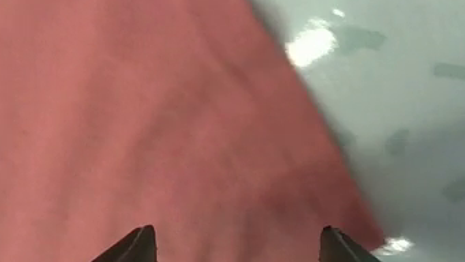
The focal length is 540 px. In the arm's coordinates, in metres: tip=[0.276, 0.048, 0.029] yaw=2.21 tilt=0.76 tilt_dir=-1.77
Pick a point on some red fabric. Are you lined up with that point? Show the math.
Red fabric: at (41, 73)
Spot straight below the gripper: (284, 207)
Error right in the image ≈ -0.108 m
Error up in the image ≈ 0.036 m
Image right, in the arm's axes = (cos(yaw), sin(yaw)) = (cos(2.21), sin(2.21)) = (-0.597, 0.803)
Image up, in the arm's axes = (-sin(yaw), cos(yaw)) = (-0.803, -0.597)
Move = error right × image right + error up × image up = -0.108 × (-0.597, 0.803) + 0.036 × (-0.803, -0.597) = (0.036, -0.108) m
Target = tip + move = (0.276, 0.048) + (0.036, -0.108) = (0.312, -0.060) m
Length of the move = √(0.036² + (-0.108)²) = 0.114 m
Lined up (within 0.02 m)? 0.114 ≥ 0.02, so no
